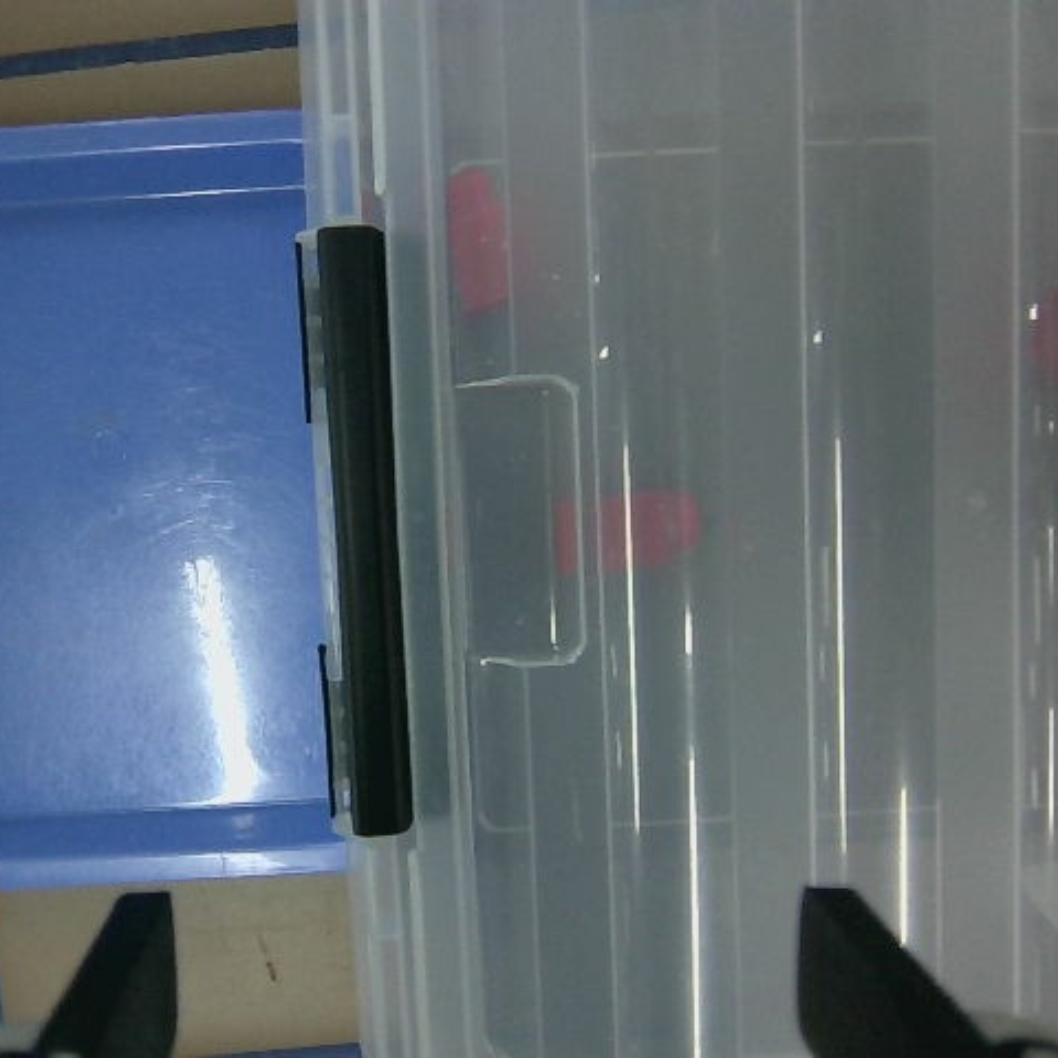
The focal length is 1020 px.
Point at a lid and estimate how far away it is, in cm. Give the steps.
Location: (51, 474)
Edge pixels: (31, 129), (76, 881)
Apparent span = √((76 − 31)² + (881 − 129)²) = 753 px
Actual span ≈ 33.3 cm
Distance = focal length × actual span ÷ apparent span = 1020 × 33.3 ÷ 753 = 45.1 cm
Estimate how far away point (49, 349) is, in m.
0.46
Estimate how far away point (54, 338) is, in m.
0.46
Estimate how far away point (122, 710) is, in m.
0.48
